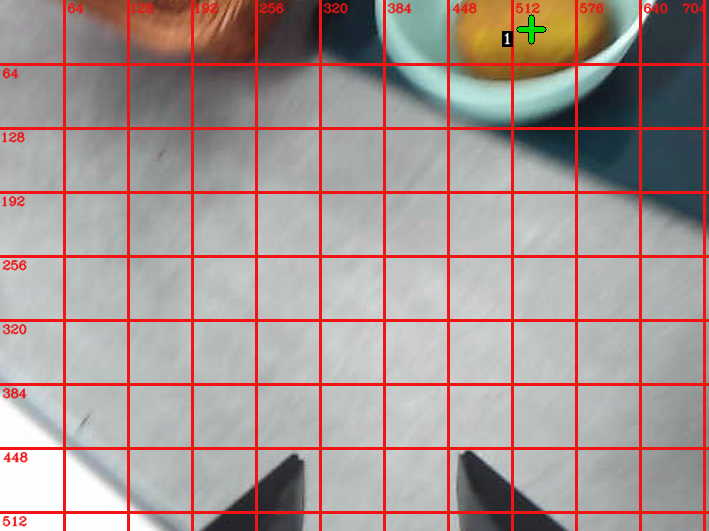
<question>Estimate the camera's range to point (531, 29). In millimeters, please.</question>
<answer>284</answer>
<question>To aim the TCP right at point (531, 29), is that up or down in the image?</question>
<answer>up</answer>
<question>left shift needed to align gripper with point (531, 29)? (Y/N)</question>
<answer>N</answer>
